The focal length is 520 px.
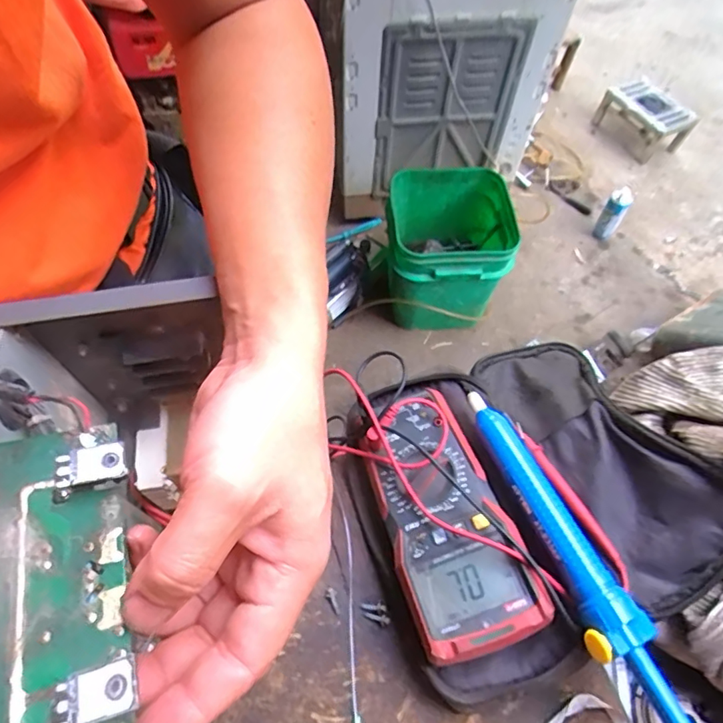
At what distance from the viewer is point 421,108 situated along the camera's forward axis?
1369 millimetres

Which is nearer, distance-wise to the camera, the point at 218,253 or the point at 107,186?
the point at 218,253

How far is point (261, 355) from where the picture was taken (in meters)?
0.21

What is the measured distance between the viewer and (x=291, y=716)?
0.35m

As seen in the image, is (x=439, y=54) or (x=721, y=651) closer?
(x=721, y=651)

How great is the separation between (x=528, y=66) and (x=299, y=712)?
1.43m

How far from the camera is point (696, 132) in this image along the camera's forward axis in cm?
194.5

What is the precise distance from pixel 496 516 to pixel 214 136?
0.957 ft

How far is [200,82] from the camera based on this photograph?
28.2 centimetres

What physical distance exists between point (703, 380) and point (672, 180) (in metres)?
1.75

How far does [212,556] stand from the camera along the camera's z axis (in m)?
0.18

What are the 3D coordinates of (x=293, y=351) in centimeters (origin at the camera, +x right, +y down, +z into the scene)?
(-2.8, -0.4, 21.6)

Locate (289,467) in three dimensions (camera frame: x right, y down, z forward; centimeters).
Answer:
(-2.7, 3.9, 19.1)

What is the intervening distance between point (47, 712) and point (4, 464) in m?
0.10

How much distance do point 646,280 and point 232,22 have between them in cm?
162.5

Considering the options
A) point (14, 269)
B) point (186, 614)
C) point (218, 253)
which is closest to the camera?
point (186, 614)

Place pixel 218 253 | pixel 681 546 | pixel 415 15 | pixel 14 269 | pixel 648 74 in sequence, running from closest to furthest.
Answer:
pixel 218 253
pixel 14 269
pixel 681 546
pixel 415 15
pixel 648 74

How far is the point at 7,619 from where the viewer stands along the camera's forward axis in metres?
0.18

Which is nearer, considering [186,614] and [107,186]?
[186,614]

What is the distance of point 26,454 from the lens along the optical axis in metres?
0.22

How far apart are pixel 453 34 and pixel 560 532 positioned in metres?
1.26

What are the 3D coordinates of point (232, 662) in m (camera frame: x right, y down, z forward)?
(-0.047, 0.109, 0.189)

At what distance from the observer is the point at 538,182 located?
1.81m
